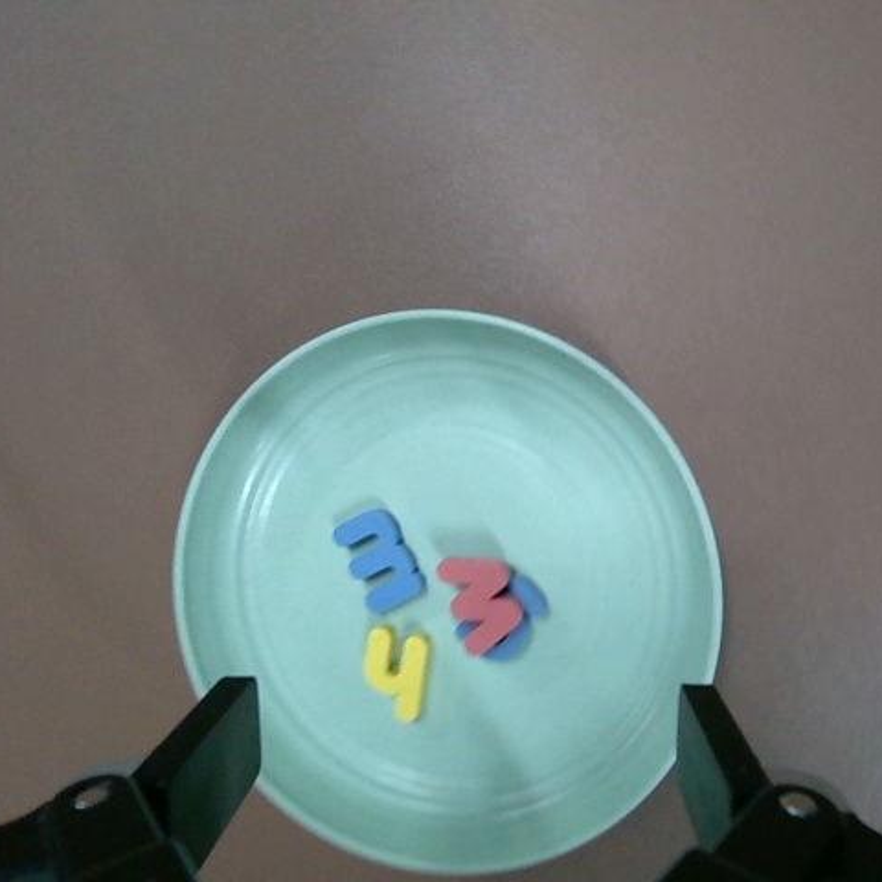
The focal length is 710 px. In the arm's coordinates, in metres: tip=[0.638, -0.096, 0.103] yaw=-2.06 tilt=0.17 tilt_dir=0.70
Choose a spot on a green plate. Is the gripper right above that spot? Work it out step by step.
Green plate: at (469, 423)
Where the gripper would land: (530, 611)
Offset right in the picture ≈ -0.022 m
Offset up in the picture ≈ 0.070 m
Picture right, in the arm's axes = (cos(yaw), sin(yaw)) = (cos(-2.06), sin(-2.06)) = (-0.470, -0.883)
Picture up, in the arm's axes = (-sin(yaw), cos(yaw)) = (0.883, -0.470)
Move = offset right × picture right + offset up × picture up = -0.022 × (-0.470, -0.883) + 0.070 × (0.883, -0.470) = (0.072, -0.013) m
New position = tip + move = (0.638, -0.096) + (0.072, -0.013) = (0.710, -0.109) m
Distance to move = √(0.072² + (-0.013)²) = 0.073 m
Lined up (within 0.02 m)? 0.073 ≥ 0.02, so no
